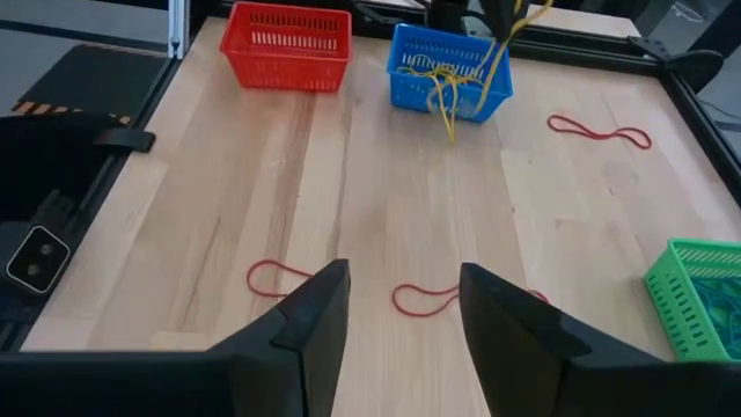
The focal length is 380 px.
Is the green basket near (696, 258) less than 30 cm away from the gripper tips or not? No.
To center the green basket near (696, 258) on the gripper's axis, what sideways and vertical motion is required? Right by 30.3 cm, down by 11.5 cm.
